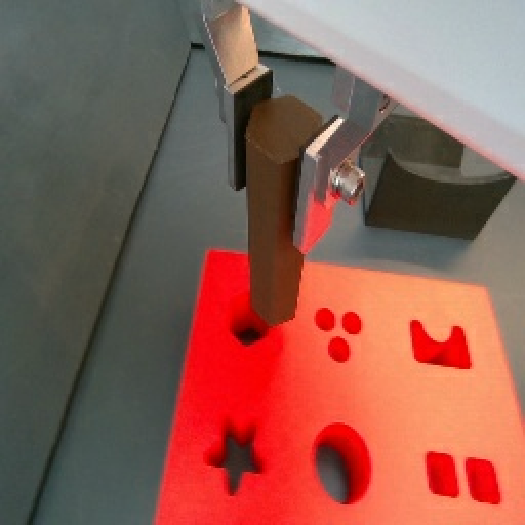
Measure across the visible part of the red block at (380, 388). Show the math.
Actual span: about 22.8 cm
Endpoints: (181, 388), (511, 388)
Apparent span = 511 - 181 = 330 px
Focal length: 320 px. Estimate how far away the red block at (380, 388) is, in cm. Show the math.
Depth = focal length * actual span / apparent span = 320 * 22.8 / 330 = 22.1 cm
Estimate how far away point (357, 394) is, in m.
0.22
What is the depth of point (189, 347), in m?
0.23
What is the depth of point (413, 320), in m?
0.24
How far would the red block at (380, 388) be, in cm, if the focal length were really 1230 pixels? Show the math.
Depth = focal length * actual span / apparent span = 1230 * 22.8 / 330 = 85.0 cm
